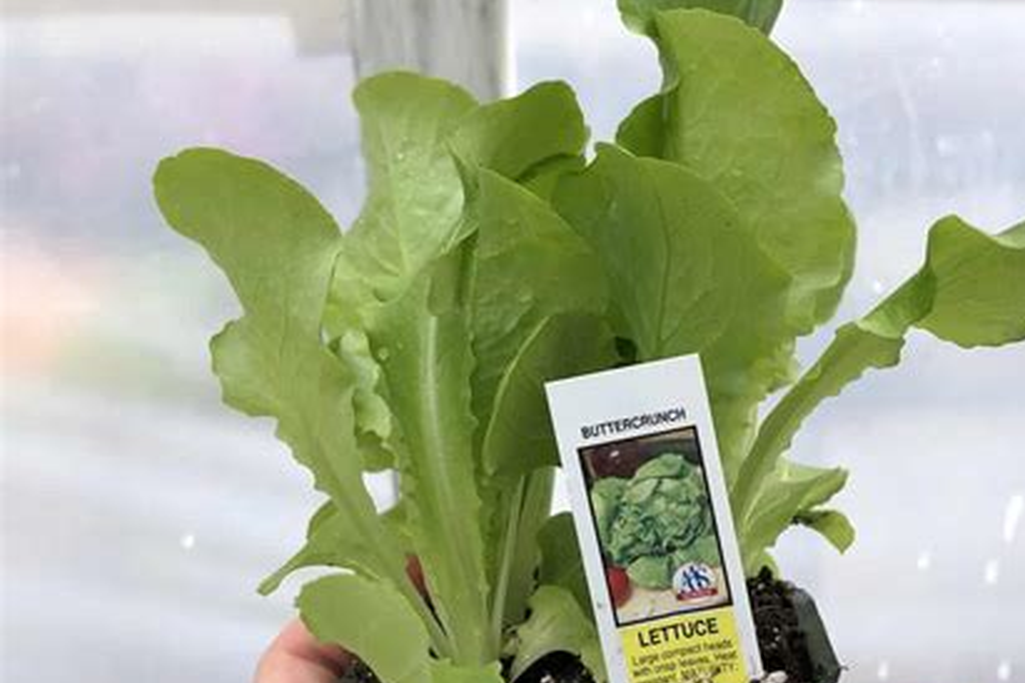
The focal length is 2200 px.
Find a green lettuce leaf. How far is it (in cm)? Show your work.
Location: (280, 317)
Edge pixels: (205, 148), (395, 582)
Apparent span = sqrt((395 - 205)^2 + (582 - 148)^2) = 474 px
True span ≈ 12.4 cm
Distance from the camera = focal length * true span / apparent span = 2200 * 12.4 / 474 = 57.6 cm
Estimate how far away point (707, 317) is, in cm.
57.7
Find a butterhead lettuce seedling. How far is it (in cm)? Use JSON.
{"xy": [582, 297], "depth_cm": 57.8}
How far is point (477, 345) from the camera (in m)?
0.594
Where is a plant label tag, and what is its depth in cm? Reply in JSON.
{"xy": [657, 529], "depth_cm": 57.6}
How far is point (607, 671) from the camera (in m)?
0.588
